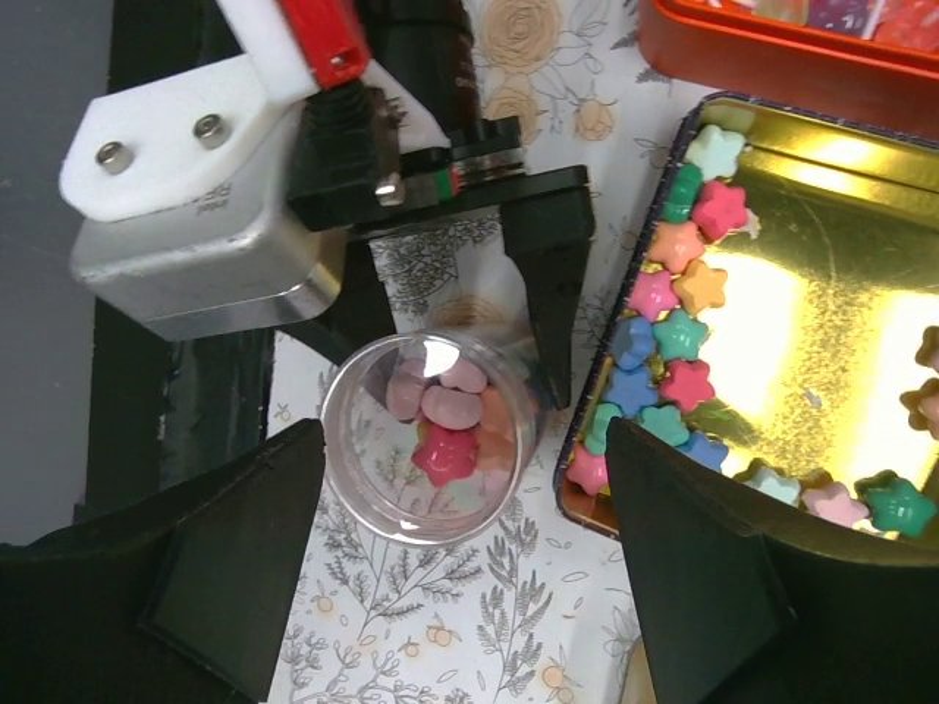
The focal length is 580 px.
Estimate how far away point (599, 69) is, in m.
0.264
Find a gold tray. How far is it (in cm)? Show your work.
Pixel: (813, 343)
Endpoints: (812, 478), (826, 122)
Size in the image = √((826 - 812)² + (478 - 122)²) = 356 px
Real size ≈ 14.9 cm
Depth = focal length × real size / size in the image = 580 × 14.9 / 356 = 24.3 cm
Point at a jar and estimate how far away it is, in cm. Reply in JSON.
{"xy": [399, 499], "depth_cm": 19.9}
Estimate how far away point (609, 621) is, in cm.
28.3
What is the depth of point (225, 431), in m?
0.333
